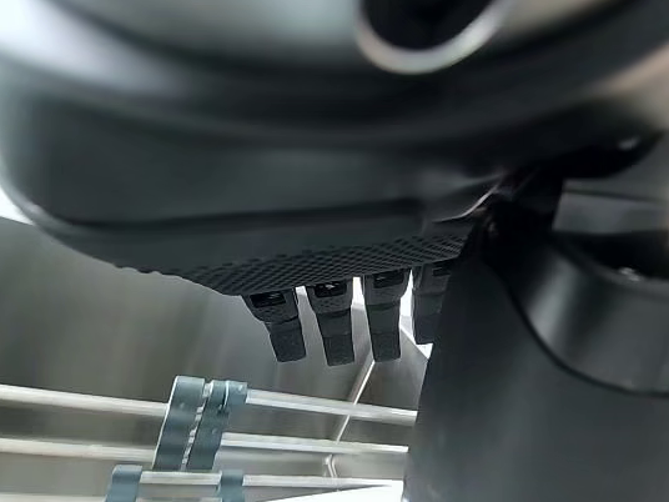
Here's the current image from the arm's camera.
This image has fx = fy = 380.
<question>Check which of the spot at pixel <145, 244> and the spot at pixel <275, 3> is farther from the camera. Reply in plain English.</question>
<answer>In terms of distance to the camera, between the spot at pixel <145, 244> and the spot at pixel <275, 3> the larger belongs to the spot at pixel <145, 244>.</answer>
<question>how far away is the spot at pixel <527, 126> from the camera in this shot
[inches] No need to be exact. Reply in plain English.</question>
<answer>The spot at pixel <527, 126> sits 2 inches from the camera.</answer>
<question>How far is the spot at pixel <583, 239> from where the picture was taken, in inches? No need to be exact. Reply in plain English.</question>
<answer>The spot at pixel <583, 239> has a depth from the camera of 2 inches.</answer>
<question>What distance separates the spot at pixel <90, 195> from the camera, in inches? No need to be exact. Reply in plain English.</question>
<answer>From where the picture was taken, the spot at pixel <90, 195> is about 2 inches away.</answer>
